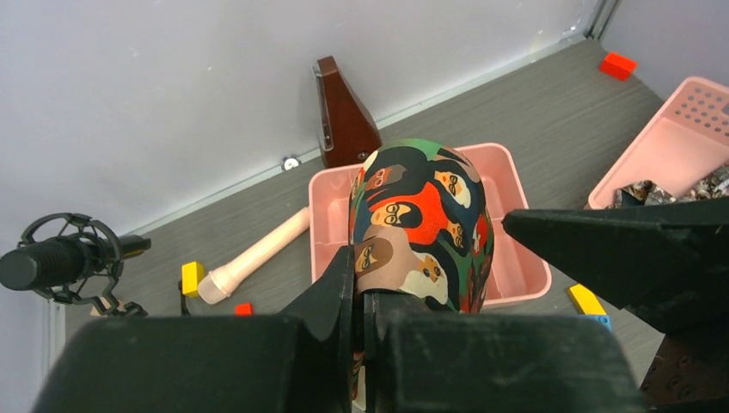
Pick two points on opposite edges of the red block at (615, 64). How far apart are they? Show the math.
Physical size ≈ 5.2 cm
Opposite edges: (604, 59), (631, 73)
Size in pixels = √((631 − 604)² + (73 − 59)²) = 30 px
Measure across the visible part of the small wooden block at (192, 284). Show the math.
Physical size ≈ 5.7 cm
Opposite edges: (192, 261), (192, 297)
Size in pixels = 297 − 261 = 36 px
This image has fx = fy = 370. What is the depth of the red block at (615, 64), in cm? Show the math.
Distance from the camera = focal length × physical size / size in pixels = 370 × 5.2 / 30 = 64.1 cm
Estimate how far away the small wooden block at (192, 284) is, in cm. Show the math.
Distance from the camera = focal length × physical size / size in pixels = 370 × 5.7 / 36 = 58.6 cm
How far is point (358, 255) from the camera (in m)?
0.12
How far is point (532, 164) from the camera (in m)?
0.63
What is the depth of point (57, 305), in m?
0.64
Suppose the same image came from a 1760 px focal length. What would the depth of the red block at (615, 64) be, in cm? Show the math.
Distance from the camera = focal length × physical size / size in pixels = 1760 × 5.2 / 30 = 305.1 cm
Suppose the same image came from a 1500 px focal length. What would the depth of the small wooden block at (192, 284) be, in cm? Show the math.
Distance from the camera = focal length × physical size / size in pixels = 1500 × 5.7 / 36 = 237.5 cm
